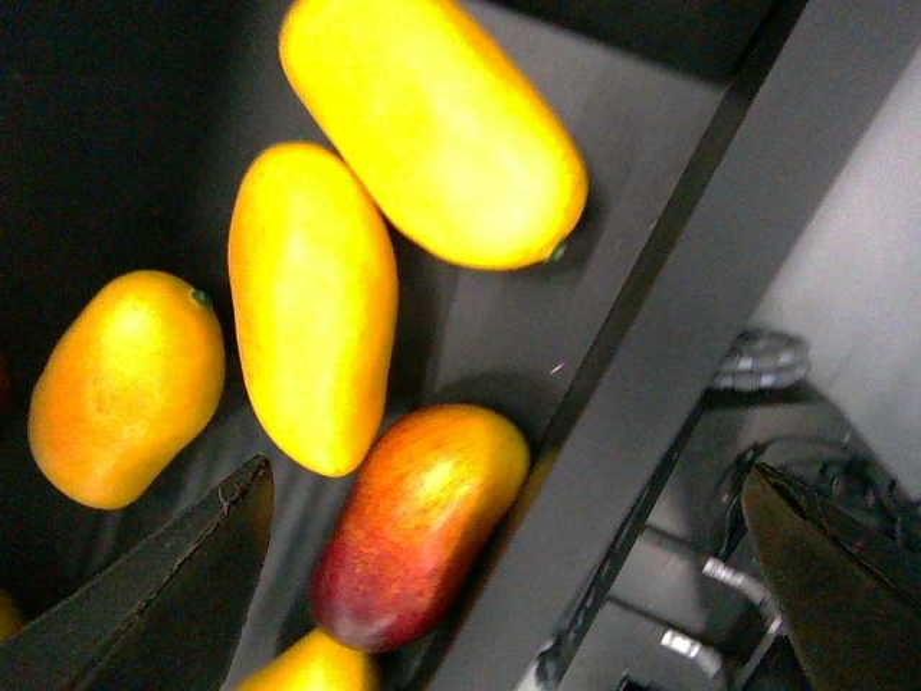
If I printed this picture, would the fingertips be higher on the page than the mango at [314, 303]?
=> No.
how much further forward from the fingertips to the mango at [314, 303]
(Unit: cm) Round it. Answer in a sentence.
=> Along the tool axis, the mango at [314, 303] sits beyond the tool tip by 10 cm.
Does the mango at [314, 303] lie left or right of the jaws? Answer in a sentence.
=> Compared with the jaws, the mango at [314, 303] is off to the left.
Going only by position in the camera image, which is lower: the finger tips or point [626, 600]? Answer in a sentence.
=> Point [626, 600] is lower in the camera image.
